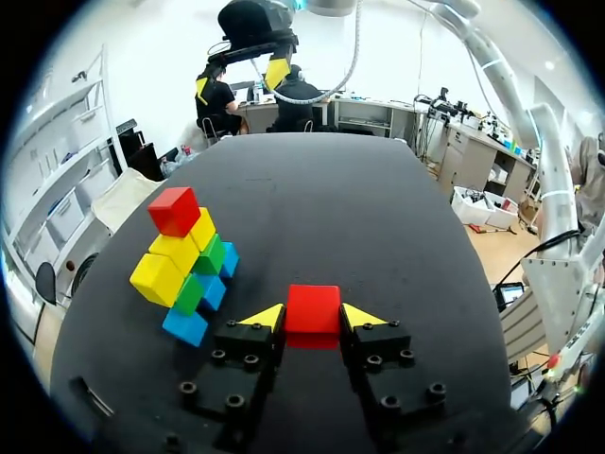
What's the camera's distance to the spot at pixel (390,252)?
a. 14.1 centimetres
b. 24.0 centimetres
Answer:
b
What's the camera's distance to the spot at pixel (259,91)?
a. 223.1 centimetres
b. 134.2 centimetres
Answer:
a
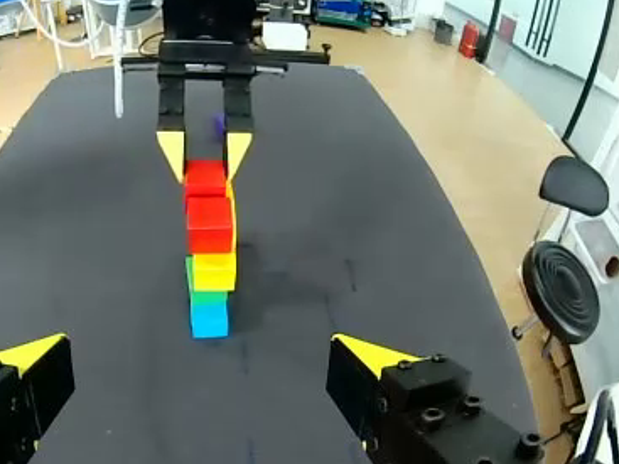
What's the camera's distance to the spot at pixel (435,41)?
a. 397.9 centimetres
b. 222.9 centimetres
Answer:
a
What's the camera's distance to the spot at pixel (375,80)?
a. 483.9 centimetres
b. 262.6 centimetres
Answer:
b
